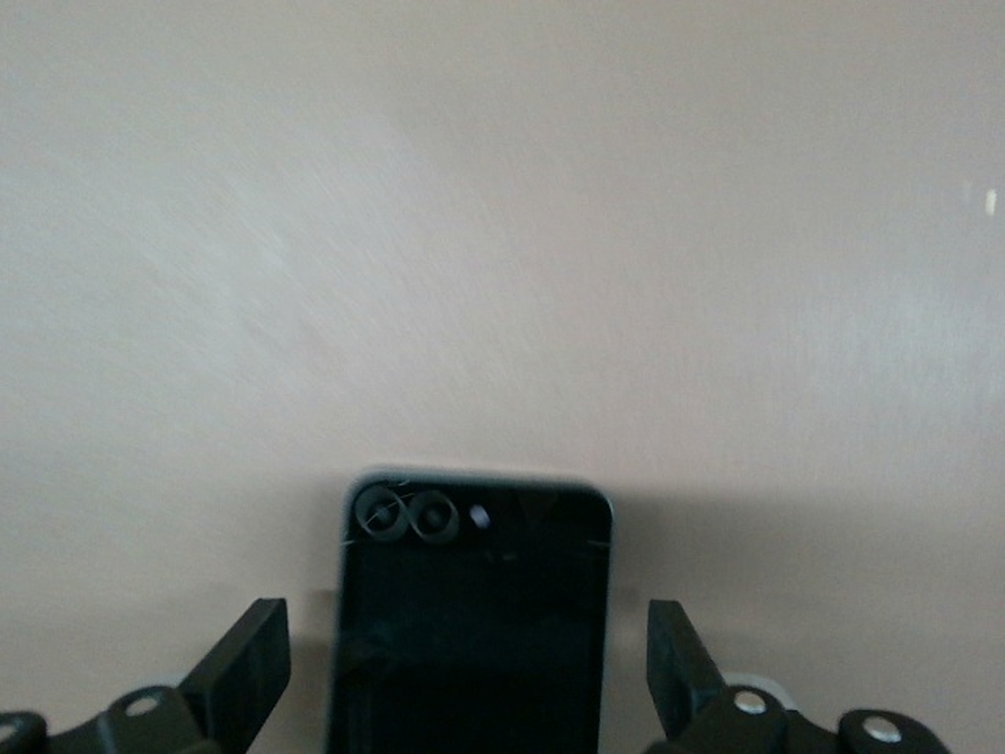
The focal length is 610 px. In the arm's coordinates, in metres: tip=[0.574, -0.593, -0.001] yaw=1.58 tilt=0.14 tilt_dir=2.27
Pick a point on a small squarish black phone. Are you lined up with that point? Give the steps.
Small squarish black phone: at (473, 621)
Going straight down, the gripper lands at: (469, 613)
Error right in the picture: about 0.001 m
Error up in the picture: about 0.001 m
Picture right, in the arm's axes = (cos(yaw), sin(yaw)) = (cos(1.58), sin(1.58)) = (-0.009, 1.000)
Picture up, in the arm's axes = (-sin(yaw), cos(yaw)) = (-1.000, -0.009)
Move = error right * picture right + error up * picture up = 0.001 * (-0.009, 1.000) + 0.001 * (-1.000, -0.009) = (-0.001, 0.001) m
Goal = tip + move = (0.574, -0.593) + (-0.001, 0.001) = (0.573, -0.592) m
Distance to move = sqrt((-0.001)^2 + 0.001^2) = 0.001 m
Lined up (within 0.02 m)? 0.001 < 0.02, so yes
